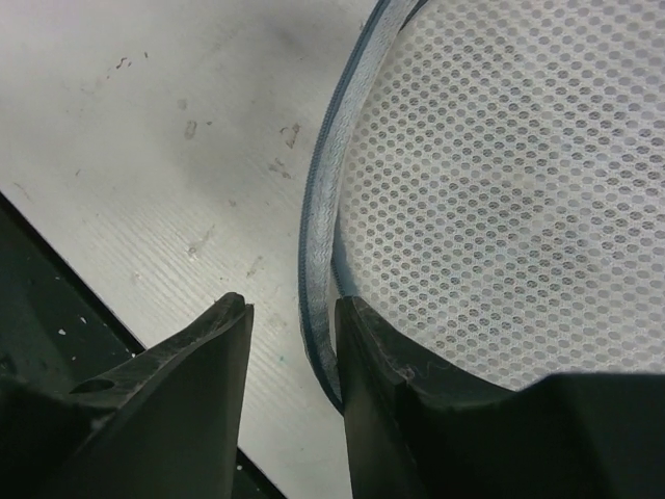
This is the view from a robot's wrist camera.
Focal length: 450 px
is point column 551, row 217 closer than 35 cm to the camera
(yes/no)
Yes
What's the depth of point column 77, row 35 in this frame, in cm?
26.8
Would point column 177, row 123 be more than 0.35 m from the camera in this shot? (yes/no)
No
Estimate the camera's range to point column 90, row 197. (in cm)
26.0
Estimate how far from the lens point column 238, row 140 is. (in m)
0.262
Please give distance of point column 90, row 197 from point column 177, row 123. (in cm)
6.8
